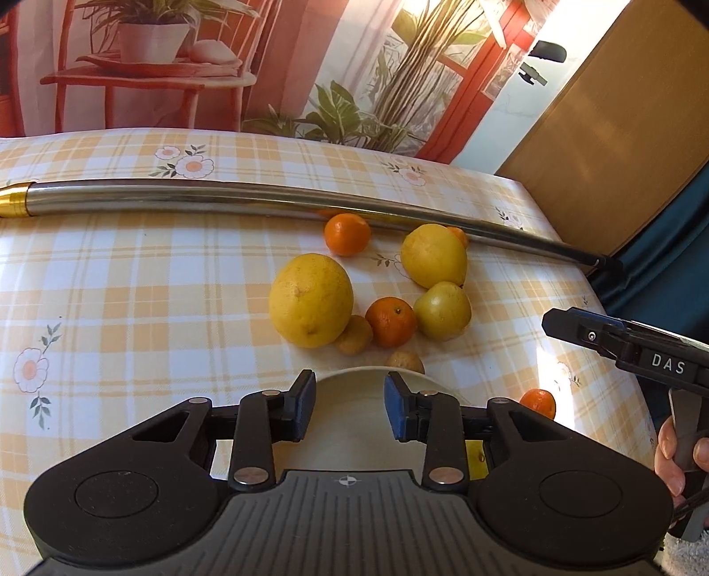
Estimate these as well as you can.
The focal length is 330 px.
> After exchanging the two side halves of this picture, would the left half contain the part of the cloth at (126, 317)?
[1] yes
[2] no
2
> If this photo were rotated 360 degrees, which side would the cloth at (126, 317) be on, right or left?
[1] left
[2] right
1
